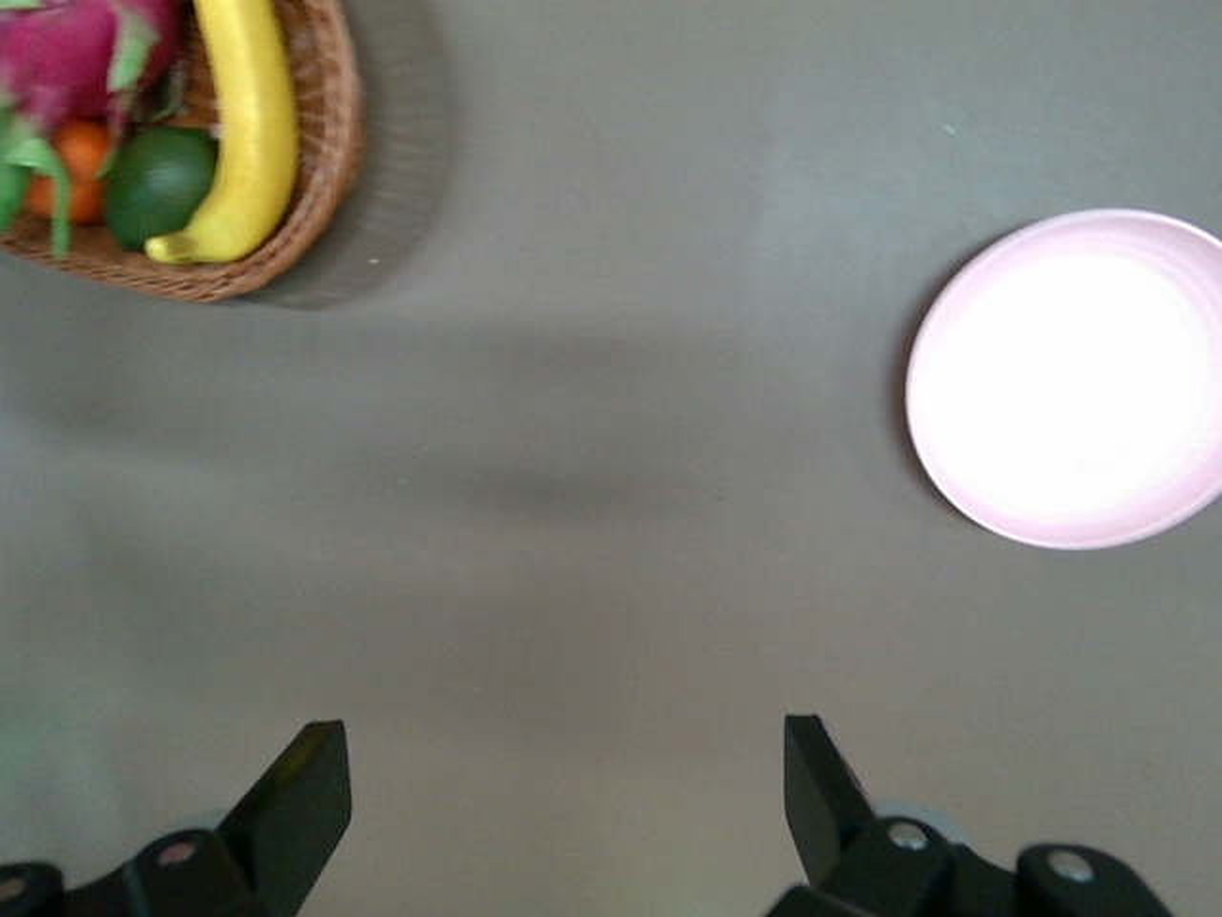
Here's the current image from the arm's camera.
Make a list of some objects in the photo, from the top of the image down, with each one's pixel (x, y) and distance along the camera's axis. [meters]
- brown wicker basket: [321, 52]; 0.411 m
- orange fruit: [83, 146]; 0.444 m
- yellow banana: [247, 199]; 0.445 m
- pink plate: [1064, 388]; 0.439 m

